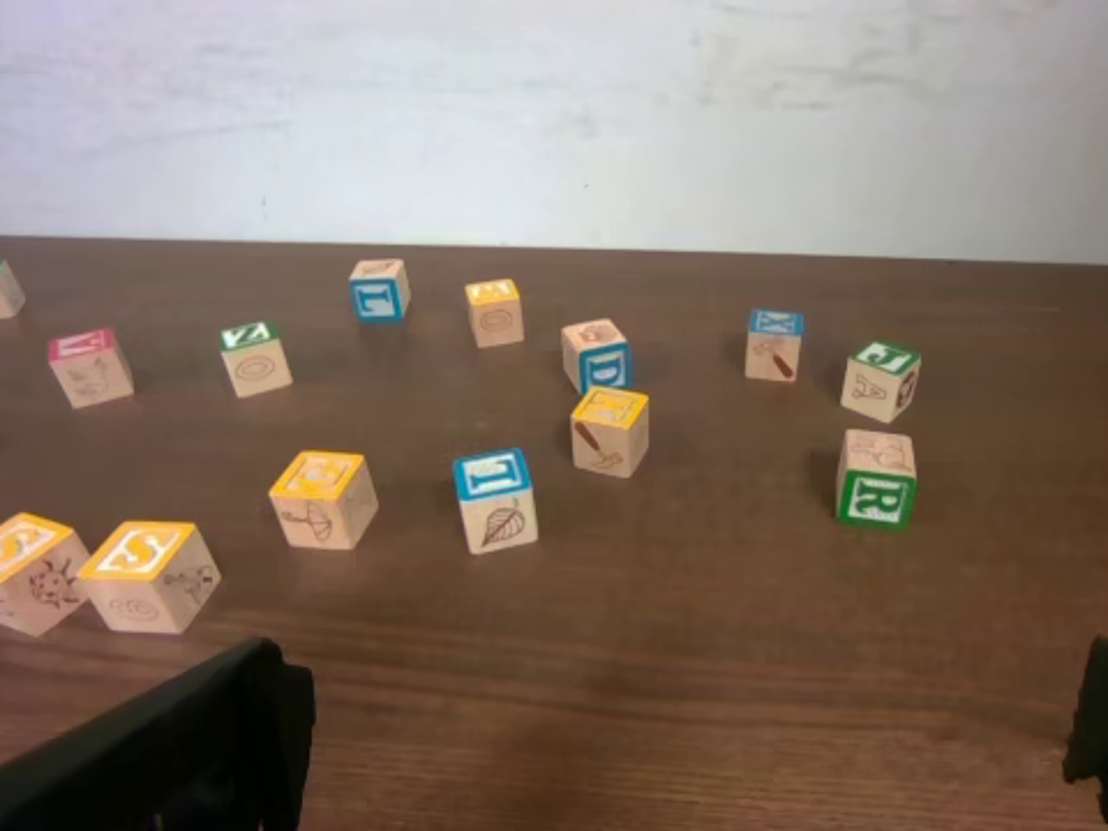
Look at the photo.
If you tore the picture into two strips with a vertical tear separating the pale block at pixel (151, 578) from the blue-faced cube at pixel (490, 474), which strip would the blue-faced cube at pixel (490, 474) be on, the right or left strip?
A. right B. left
Answer:
A
Using pixel coordinates with the origin at the top-left corner, does the pale block at pixel (151, 578) have a smaller x value than the blue-faced cube at pixel (490, 474)?
A. yes B. no
Answer:
A
